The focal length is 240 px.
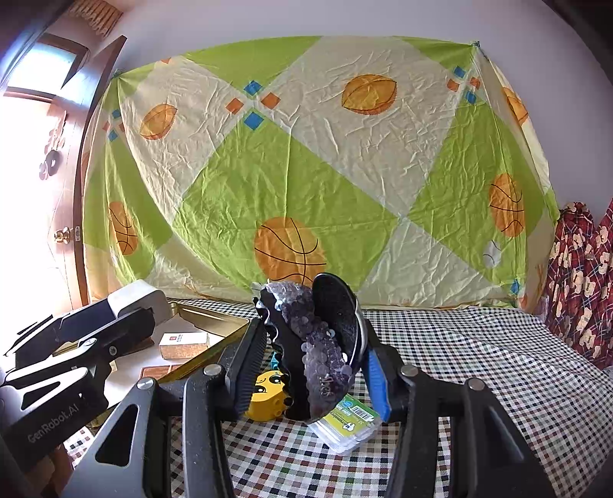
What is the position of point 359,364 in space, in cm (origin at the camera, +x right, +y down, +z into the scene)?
(2.1, 4.3, 9.2)

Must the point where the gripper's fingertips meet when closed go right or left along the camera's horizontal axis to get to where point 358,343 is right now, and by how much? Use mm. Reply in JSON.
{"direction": "right", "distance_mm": 20}

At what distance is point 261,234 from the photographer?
497mm

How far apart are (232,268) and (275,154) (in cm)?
27.5

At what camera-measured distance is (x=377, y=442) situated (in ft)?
0.556

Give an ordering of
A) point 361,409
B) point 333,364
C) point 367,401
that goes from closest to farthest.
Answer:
point 333,364
point 361,409
point 367,401

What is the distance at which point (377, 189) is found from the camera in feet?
1.511

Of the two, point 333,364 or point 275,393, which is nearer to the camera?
point 333,364

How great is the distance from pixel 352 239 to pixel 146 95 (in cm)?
76.7

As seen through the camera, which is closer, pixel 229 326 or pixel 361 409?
pixel 361 409

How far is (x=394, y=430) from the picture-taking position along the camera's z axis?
0.594 feet

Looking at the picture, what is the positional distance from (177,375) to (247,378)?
0.597 feet

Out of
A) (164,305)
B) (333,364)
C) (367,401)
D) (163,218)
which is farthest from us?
(163,218)

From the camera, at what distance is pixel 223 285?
557 mm

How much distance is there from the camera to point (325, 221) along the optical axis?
48.0 centimetres

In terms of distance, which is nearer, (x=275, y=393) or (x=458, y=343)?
(x=275, y=393)

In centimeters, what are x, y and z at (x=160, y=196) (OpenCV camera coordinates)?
(-38.8, -17.6, 50.7)

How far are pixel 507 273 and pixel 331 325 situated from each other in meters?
0.593

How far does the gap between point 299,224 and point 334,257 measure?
9.9cm

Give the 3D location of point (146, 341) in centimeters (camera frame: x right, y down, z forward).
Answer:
(-27.2, 13.0, 31.0)

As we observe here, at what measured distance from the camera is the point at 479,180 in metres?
0.426

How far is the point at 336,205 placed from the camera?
473mm

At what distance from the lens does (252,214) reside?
491mm

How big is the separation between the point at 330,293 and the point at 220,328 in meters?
0.333

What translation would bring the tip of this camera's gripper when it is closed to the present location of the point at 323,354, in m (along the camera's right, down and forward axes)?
(0.005, 0.002, -0.035)

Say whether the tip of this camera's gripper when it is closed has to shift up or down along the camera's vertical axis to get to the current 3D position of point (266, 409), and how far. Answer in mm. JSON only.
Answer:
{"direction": "down", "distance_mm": 108}

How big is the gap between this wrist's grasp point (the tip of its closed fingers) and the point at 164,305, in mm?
96
